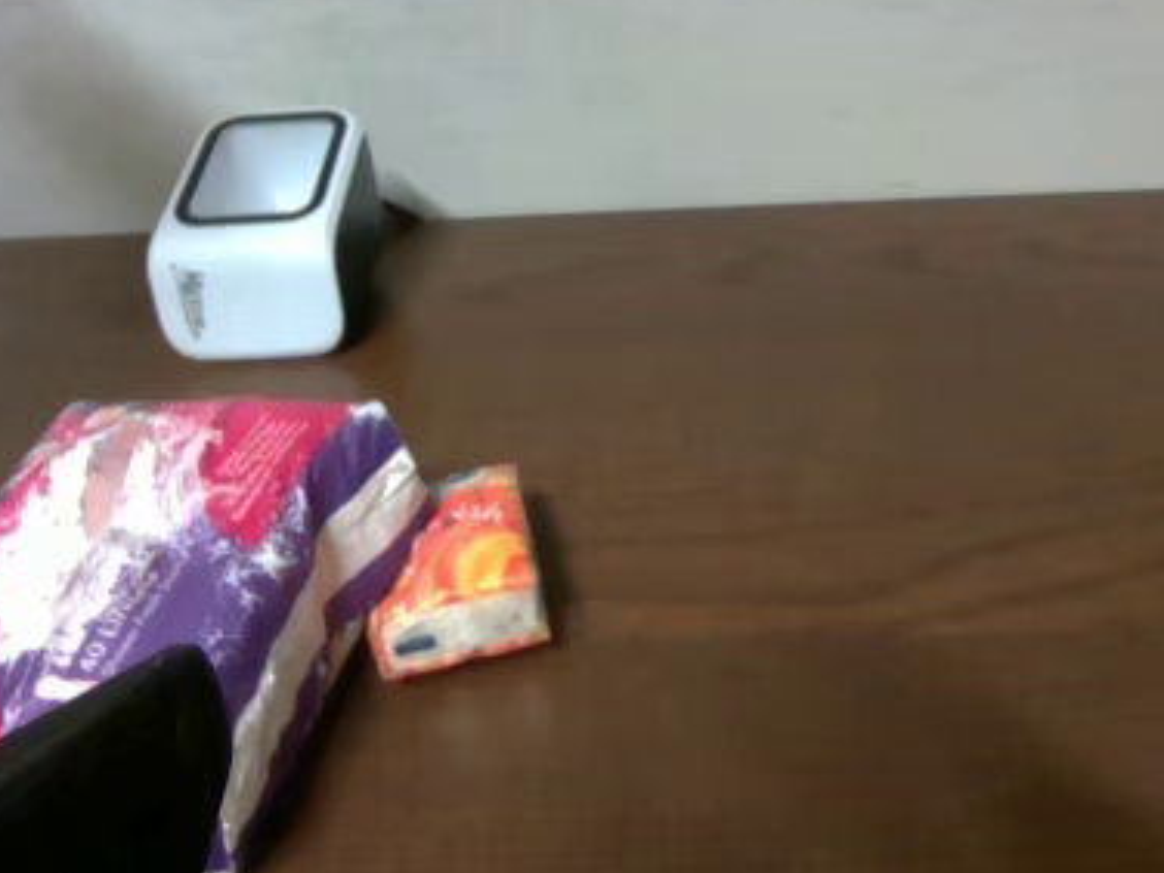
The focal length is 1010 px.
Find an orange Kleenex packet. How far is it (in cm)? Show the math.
Pixel: (462, 614)
Opposite edges: (433, 515), (465, 660)
Size in pixels = sqrt((465 - 433)**2 + (660 - 515)**2) = 148 px
Physical size ~ 4.6 cm
Distance = focal length * physical size / size in pixels = 1010 * 4.6 / 148 = 31.4 cm
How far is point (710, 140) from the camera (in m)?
0.590
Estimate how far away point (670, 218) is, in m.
0.600
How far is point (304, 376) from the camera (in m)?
0.467
